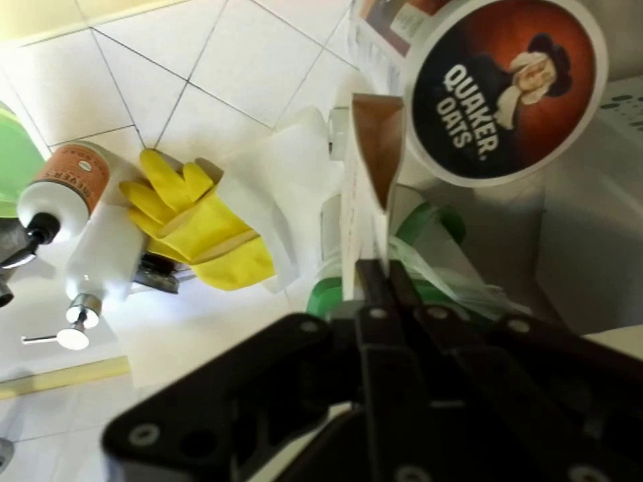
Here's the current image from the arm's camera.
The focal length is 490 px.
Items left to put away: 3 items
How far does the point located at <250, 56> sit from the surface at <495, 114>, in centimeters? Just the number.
28.9
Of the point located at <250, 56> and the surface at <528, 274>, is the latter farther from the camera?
Yes
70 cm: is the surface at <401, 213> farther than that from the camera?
No
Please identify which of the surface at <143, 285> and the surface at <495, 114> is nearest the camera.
surface at <495, 114>
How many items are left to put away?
There are 3 items left to put away.
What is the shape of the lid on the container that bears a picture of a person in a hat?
The lid is round.
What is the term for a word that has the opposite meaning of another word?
An antonym.
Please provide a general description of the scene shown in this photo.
The photo shows a cluttered tiled area seen from above, with the dark jaws of a gripper in the foreground. A pair of bright yellow gloves, white pump bottles and a Quaker Oats container are visible. The gripper appears to be holding a thin, light-coloured object with a brown interior.
